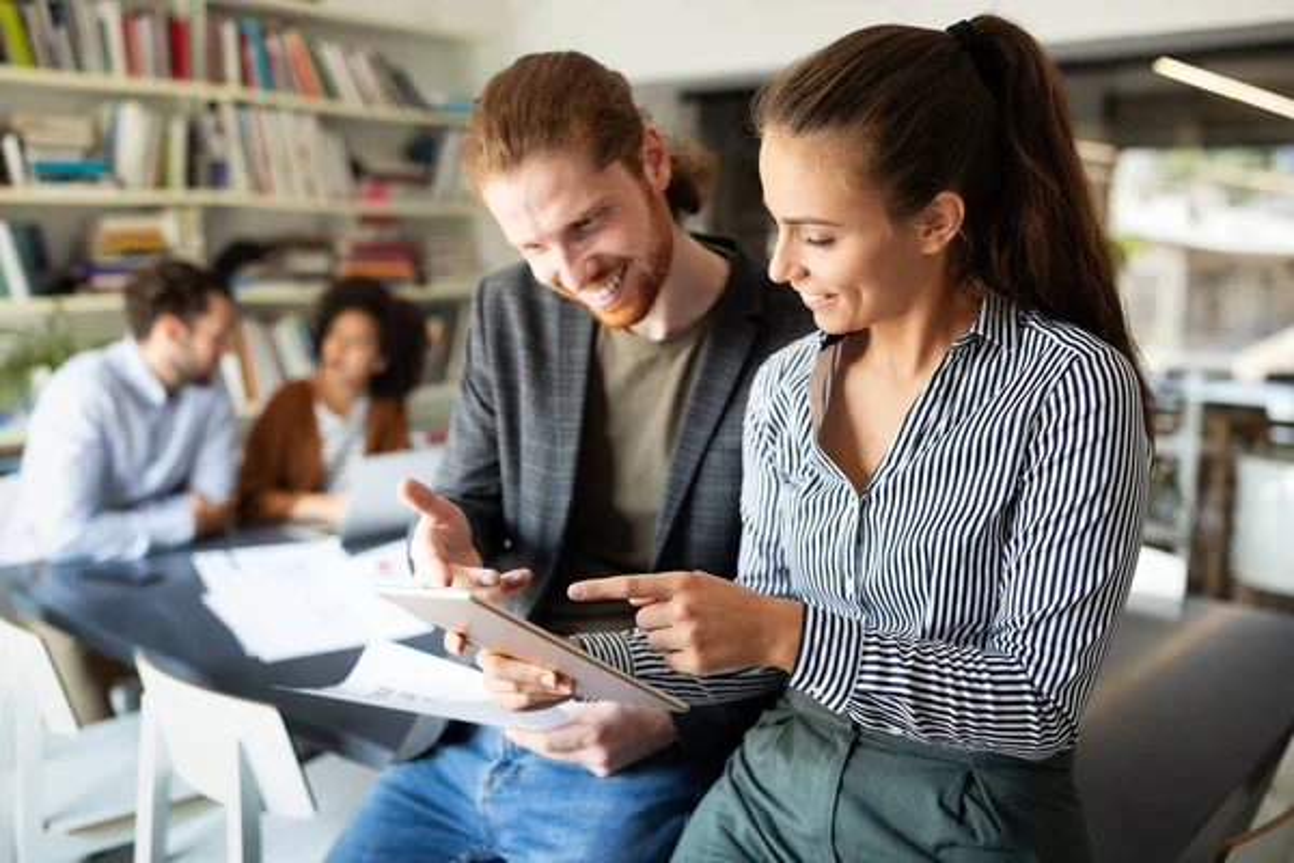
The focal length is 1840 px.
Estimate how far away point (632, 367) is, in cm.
200.8
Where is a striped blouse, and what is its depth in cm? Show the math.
Location: (947, 540)
Edge pixels: (689, 700), (1137, 402)
Size in the image = √((1137 - 689)² + (700 - 402)²) = 538 px
Physical size ≈ 45.3 cm
Depth = focal length × physical size / size in the image = 1840 × 45.3 / 538 = 154.9 cm
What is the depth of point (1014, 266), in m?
1.60
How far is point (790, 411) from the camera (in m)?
1.70
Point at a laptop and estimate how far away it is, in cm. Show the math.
Location: (384, 492)
Edge pixels: (341, 540), (425, 447)
Size in the image = √((425 - 341)² + (540 - 447)²) = 125 px
Physical size ≈ 18.9 cm
Depth = focal length × physical size / size in the image = 1840 × 18.9 / 125 = 278.2 cm
